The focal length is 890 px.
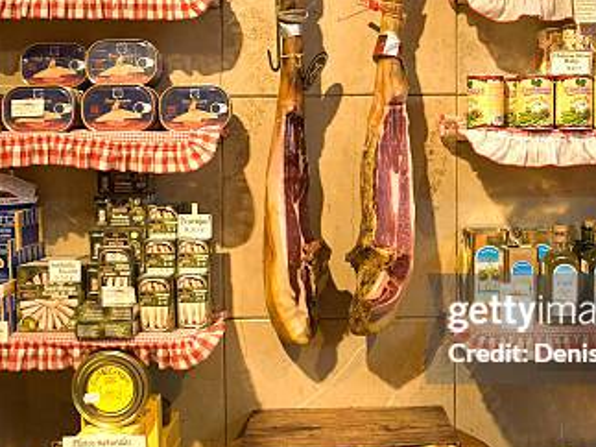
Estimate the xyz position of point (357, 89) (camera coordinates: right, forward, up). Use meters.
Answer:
(0.18, 2.74, 0.41)

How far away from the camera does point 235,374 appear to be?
2824 mm

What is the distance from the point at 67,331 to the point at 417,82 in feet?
4.18

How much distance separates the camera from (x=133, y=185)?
104 inches

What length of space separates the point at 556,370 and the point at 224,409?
1057 mm

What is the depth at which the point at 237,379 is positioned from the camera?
2826 millimetres

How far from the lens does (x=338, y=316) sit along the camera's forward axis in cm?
280

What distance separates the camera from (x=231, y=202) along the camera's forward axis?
9.11ft

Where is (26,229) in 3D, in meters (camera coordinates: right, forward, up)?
(-0.79, 2.64, -0.02)

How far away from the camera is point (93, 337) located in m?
2.42

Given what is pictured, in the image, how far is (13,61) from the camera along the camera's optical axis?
9.07 feet

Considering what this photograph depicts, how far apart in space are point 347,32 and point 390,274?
0.78 m

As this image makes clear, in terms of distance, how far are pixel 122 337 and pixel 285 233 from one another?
520 millimetres

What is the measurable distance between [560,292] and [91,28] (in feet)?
5.27

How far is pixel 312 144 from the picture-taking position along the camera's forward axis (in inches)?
109

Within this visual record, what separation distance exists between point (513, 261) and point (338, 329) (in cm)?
60

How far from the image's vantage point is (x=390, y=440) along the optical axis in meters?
2.49

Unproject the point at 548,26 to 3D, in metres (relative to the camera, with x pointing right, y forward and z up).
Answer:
(0.77, 2.70, 0.60)
